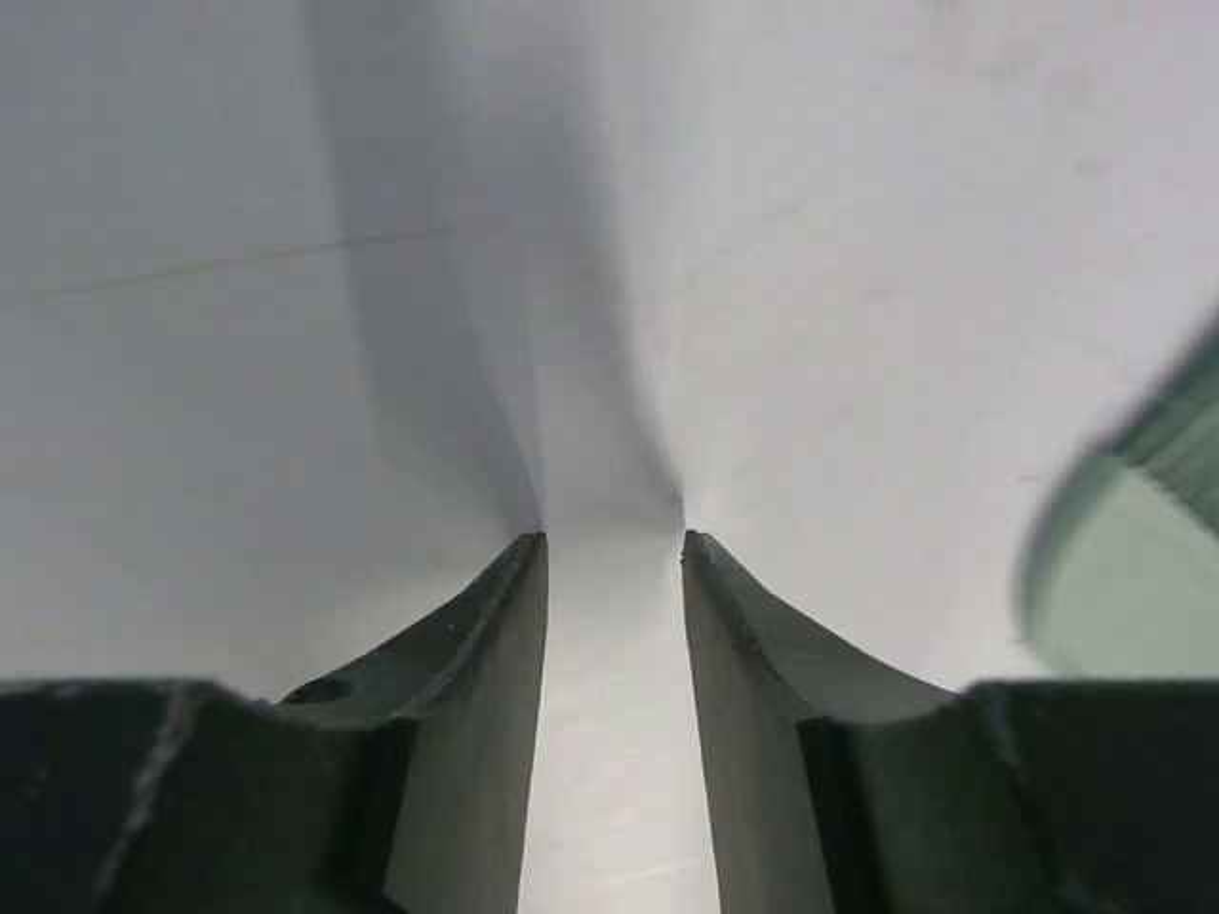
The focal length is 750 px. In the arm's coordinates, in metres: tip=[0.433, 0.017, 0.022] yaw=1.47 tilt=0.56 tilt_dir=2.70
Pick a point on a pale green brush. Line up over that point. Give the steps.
Pale green brush: pixel (1124, 570)
Spot straight below the gripper: (607, 535)
Error right in the picture ~ 0.136 m
Error up in the picture ~ -0.026 m
Picture right, in the arm's axes = (cos(yaw), sin(yaw)) = (cos(1.47), sin(1.47)) = (0.101, 0.995)
Picture up, in the arm's axes = (-sin(yaw), cos(yaw)) = (-0.995, 0.101)
Move = error right * picture right + error up * picture up = 0.136 * (0.101, 0.995) + (-0.026) * (-0.995, 0.101) = (0.040, 0.133) m
New position = tip + move = (0.433, 0.017) + (0.040, 0.133) = (0.473, 0.150) m
Distance to move = sqrt(0.040**2 + 0.133**2) = 0.139 m
Lined up before moving (within 0.02 m)? 0.139 >= 0.02, so no
